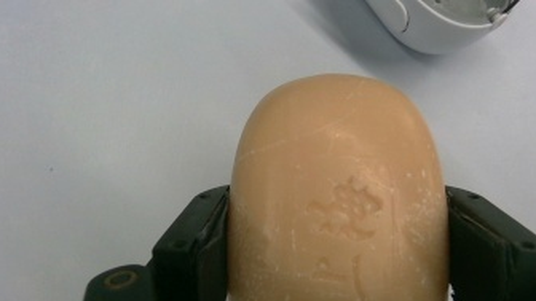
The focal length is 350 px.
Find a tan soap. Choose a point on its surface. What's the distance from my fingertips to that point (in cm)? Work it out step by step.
Where the fingertips would meet: pixel (333, 211), depth ≈ 11.2 cm
Tan soap: pixel (337, 211), depth ≈ 7.6 cm
Ahead = object depth − fingertip depth = 7.6 − 11.2 = -3.6 cm
Right of the fingertips ≈ -0.2 cm
Down from the fingertips ≈ -0.2 cm
Total distance = √(ahead² + right² + down²) = √((-3.6)² + (-0.2)² + (-0.2)²) = 3.6 cm
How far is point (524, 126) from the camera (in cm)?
22.6
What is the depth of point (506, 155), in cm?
22.0
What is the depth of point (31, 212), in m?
0.177
